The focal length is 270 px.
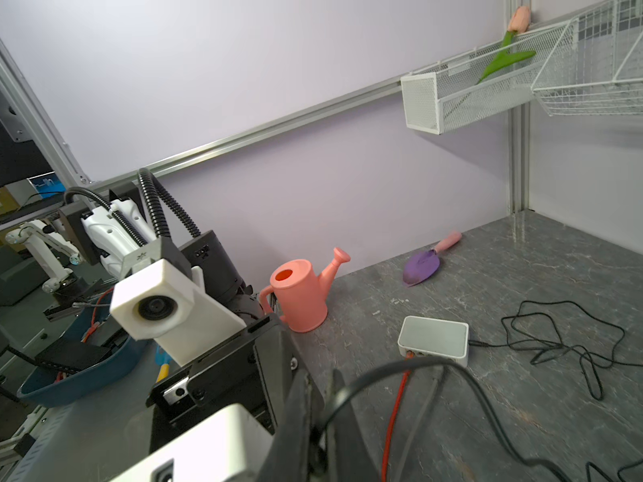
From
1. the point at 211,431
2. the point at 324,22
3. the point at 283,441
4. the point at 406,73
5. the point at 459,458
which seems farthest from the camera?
the point at 406,73

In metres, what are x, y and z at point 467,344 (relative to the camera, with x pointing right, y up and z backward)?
(0.225, -0.150, -0.429)

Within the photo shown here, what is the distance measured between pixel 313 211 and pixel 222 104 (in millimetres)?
308

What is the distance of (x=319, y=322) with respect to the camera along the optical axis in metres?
0.597

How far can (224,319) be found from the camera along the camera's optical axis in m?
0.189

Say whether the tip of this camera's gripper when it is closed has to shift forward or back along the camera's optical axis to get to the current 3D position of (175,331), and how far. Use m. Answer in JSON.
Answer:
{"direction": "forward", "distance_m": 0.074}

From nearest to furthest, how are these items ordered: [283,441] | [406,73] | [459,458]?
1. [283,441]
2. [459,458]
3. [406,73]

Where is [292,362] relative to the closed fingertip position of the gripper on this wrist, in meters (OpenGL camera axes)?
(-0.015, -0.024, -0.076)

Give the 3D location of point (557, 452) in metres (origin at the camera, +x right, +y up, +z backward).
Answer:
(0.262, -0.220, -0.314)

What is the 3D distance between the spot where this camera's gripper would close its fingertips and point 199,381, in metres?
0.115

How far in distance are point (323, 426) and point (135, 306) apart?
0.410 ft

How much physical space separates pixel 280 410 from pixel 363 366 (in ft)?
1.213

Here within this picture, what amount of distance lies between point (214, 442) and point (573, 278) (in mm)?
635

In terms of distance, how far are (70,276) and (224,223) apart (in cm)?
88.5

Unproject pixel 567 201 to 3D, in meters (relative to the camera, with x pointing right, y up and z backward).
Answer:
(0.566, 0.087, -0.633)

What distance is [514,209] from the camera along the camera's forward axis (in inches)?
30.21

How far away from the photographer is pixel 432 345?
0.447m

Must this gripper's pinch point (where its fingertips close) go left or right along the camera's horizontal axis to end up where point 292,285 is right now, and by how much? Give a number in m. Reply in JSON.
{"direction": "left", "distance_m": 0.055}

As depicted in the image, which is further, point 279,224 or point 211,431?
point 279,224

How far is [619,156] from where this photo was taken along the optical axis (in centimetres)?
50.9

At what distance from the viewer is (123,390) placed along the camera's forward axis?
599 millimetres

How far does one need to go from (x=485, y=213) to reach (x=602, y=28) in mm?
415

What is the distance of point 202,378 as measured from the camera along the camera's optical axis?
0.175 m

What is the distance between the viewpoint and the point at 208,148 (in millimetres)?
583

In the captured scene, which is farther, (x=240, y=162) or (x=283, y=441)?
(x=240, y=162)

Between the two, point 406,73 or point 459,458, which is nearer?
point 459,458

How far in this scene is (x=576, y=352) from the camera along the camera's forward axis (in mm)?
394
